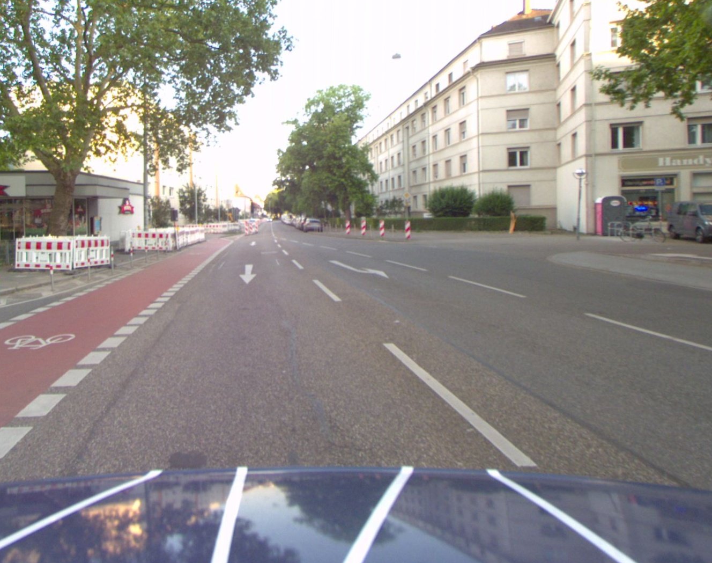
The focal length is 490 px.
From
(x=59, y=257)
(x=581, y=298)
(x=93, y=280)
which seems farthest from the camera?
(x=59, y=257)

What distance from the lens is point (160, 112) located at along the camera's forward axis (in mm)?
22841

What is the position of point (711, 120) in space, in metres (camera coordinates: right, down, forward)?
(18.99, -9.16, 31.56)

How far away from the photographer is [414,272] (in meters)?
14.6

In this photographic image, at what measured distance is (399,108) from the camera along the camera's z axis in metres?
66.9

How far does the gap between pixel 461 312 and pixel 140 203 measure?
3058 cm

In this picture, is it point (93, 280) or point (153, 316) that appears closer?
point (153, 316)

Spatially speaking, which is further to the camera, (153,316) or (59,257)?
(59,257)

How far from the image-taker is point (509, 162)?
42017 mm

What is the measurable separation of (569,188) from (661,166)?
21.4ft

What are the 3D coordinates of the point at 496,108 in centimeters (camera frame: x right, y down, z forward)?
(1073, -1398, 4145)

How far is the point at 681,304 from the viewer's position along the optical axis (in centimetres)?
1073

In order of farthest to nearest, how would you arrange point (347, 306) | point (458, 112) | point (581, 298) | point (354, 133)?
point (354, 133), point (458, 112), point (581, 298), point (347, 306)

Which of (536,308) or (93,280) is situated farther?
(93,280)

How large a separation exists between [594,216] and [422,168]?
26.9 m

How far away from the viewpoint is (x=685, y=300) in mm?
11206

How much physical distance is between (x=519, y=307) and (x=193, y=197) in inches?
2132

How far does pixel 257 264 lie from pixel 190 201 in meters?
46.5

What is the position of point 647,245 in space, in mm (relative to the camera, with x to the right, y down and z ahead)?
(12401, -1814, 25287)

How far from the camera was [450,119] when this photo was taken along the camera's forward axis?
159ft

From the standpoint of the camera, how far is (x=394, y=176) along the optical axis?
70029 mm

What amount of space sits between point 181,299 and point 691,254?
688 inches

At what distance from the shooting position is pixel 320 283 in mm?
12229
